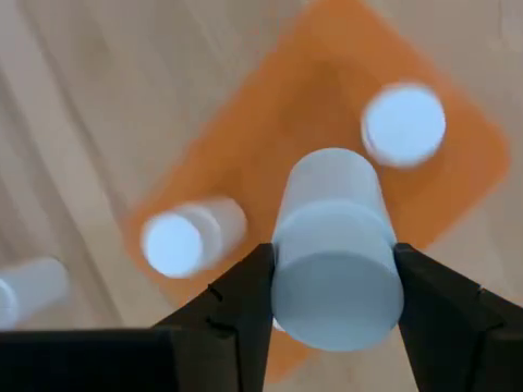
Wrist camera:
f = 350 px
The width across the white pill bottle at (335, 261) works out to 3cm.
